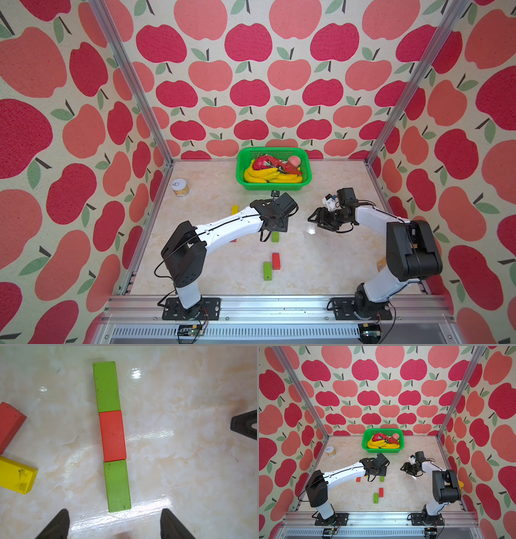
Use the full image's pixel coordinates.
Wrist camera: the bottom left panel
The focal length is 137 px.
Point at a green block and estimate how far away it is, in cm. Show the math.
Position in the image: (117, 486)
Opposite edges: (106, 487), (128, 484)
Apparent size = √((128 − 106)² + (487 − 484)²) = 22 px
Real size ≈ 2.9 cm
Depth = focal length × real size / apparent size = 137 × 2.9 / 22 = 18.1 cm
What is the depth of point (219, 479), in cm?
21.8
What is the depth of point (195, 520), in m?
0.213
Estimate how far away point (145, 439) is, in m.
0.208
